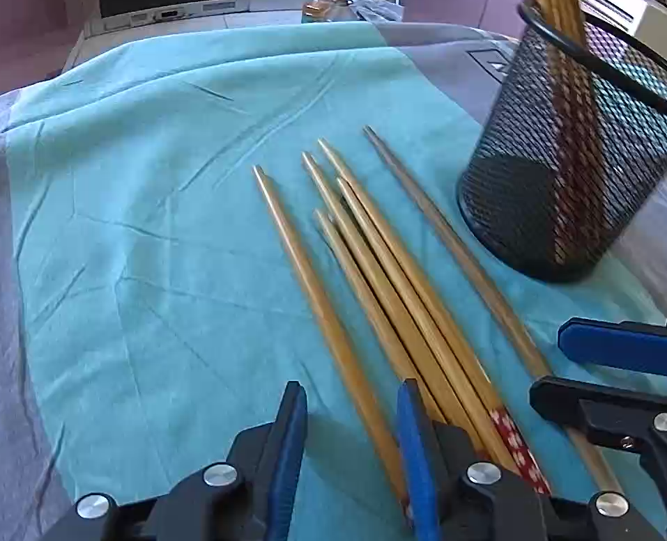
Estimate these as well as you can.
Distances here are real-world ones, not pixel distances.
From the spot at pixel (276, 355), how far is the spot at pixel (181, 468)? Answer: 4.5cm
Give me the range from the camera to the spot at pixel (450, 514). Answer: 6.7cm
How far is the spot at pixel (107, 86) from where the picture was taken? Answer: 19.7cm
